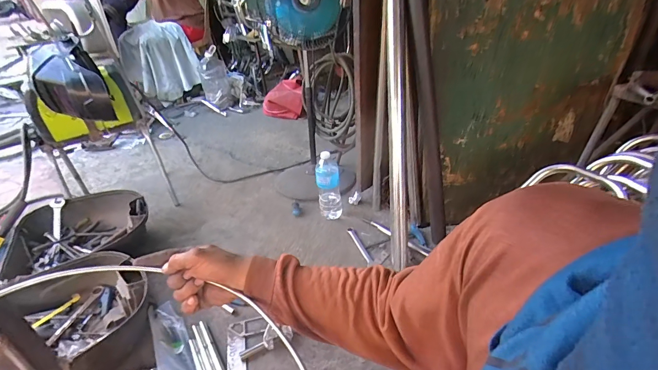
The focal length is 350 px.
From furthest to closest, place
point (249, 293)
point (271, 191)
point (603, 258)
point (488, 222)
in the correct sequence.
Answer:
point (271, 191) > point (249, 293) > point (488, 222) > point (603, 258)

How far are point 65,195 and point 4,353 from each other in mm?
1057

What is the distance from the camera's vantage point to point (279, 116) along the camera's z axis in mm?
2148

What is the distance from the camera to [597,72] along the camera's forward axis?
110.9 cm

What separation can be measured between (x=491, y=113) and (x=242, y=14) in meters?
1.68

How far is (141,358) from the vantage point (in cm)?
83.6

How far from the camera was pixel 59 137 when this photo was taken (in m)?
1.17

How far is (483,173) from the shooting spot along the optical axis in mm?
1187

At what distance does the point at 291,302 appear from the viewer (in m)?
0.45

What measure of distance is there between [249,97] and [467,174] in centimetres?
163.9

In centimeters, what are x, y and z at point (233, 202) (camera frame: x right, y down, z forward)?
(-38.6, 7.3, 141.9)

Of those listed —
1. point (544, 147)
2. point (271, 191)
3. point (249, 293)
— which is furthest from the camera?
point (271, 191)

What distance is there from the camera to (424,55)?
1002 millimetres

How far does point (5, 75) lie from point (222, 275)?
87.93 inches

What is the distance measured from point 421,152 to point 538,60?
439mm

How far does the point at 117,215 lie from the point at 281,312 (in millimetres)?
1034

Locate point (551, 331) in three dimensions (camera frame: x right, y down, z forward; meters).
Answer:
(0.101, 0.066, 0.158)

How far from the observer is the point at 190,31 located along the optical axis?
88.69 inches

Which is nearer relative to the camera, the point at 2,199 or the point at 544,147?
the point at 544,147

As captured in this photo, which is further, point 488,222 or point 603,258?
point 488,222

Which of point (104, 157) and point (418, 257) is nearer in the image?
point (418, 257)

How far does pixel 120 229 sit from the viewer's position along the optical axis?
123.3cm

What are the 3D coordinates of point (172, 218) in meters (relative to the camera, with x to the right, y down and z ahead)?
(-0.607, 0.132, 1.356)
